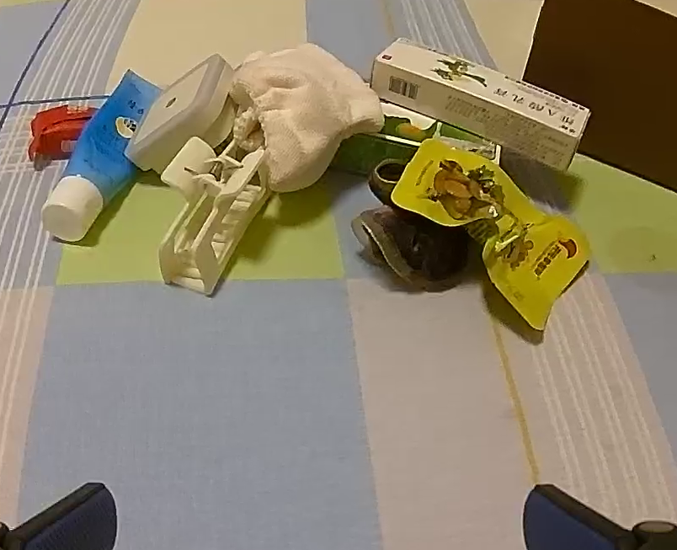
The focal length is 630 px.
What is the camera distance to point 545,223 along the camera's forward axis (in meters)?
0.33

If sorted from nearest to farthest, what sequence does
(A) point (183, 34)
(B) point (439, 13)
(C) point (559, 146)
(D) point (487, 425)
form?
(D) point (487, 425), (C) point (559, 146), (A) point (183, 34), (B) point (439, 13)

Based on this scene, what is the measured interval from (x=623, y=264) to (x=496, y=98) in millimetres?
120

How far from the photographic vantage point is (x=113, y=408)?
256 millimetres

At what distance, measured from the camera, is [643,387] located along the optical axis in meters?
0.29

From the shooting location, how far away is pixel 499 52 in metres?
0.49

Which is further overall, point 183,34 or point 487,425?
point 183,34

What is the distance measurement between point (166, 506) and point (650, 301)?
10.74 inches

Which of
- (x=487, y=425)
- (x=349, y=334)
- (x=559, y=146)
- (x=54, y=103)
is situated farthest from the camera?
(x=54, y=103)

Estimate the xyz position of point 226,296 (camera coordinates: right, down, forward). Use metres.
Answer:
(-0.054, 0.010, 0.301)

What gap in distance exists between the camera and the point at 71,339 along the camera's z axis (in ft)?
0.91

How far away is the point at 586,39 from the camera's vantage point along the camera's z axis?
346 mm

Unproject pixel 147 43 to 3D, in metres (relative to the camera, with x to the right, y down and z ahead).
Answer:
(-0.147, -0.184, 0.453)

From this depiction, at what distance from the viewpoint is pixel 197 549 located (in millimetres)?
221

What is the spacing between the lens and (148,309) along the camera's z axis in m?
0.29

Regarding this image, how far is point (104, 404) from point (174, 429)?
3.4cm

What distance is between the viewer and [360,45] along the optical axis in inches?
18.48

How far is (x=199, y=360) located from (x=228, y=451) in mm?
47

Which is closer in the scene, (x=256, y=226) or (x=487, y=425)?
(x=487, y=425)

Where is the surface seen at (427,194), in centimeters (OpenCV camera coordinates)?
(4.1, -3.8, 29.1)

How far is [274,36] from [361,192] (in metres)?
0.19

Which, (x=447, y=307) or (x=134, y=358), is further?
(x=447, y=307)

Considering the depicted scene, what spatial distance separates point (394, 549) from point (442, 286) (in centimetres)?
13.7
